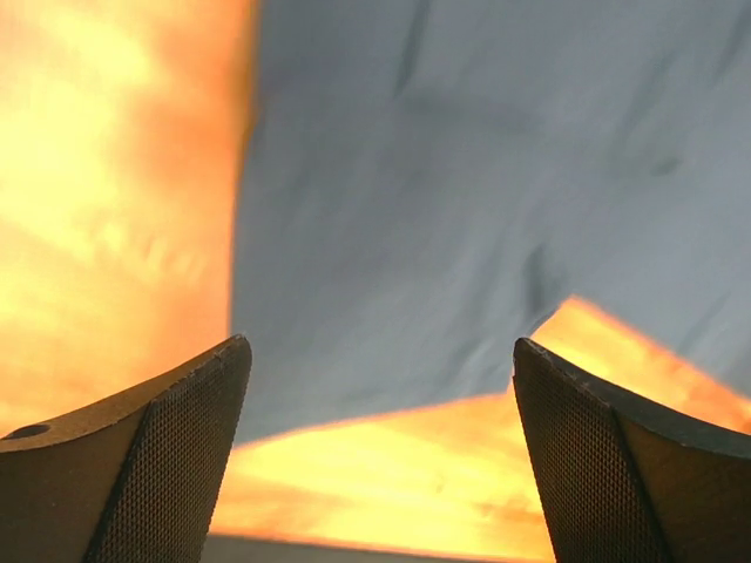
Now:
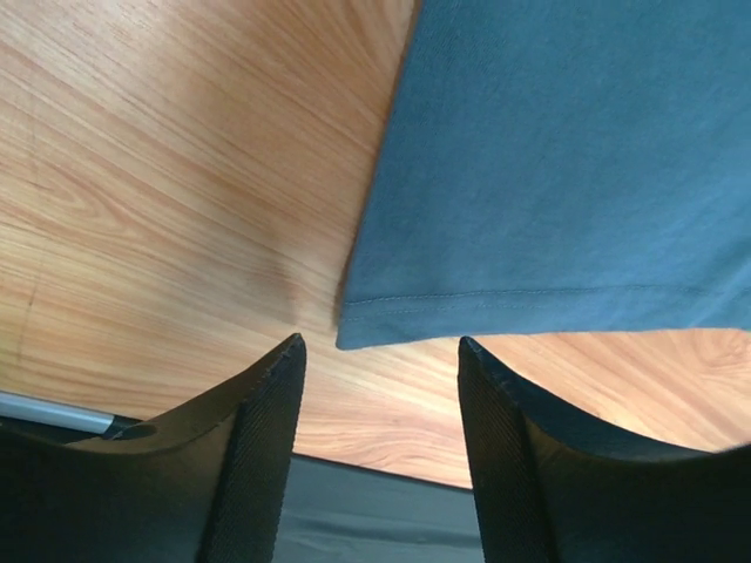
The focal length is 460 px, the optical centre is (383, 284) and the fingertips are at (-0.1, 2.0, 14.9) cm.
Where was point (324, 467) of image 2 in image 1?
[251, 546]
